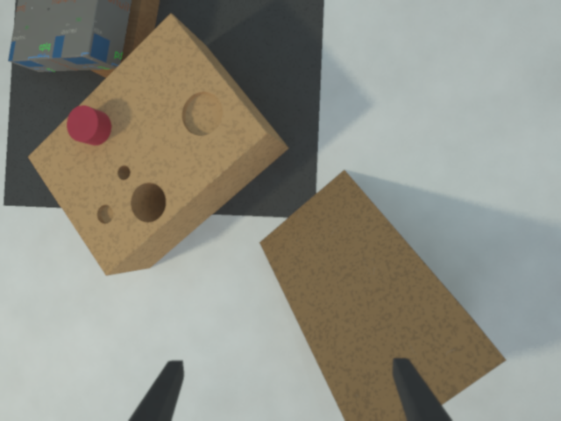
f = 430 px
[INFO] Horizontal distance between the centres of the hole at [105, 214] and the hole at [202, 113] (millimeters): 96 millimeters
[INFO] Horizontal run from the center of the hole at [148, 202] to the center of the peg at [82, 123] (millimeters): 66 millimeters
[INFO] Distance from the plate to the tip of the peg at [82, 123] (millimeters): 14 millimeters
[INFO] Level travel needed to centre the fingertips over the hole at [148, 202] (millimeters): 138 millimeters
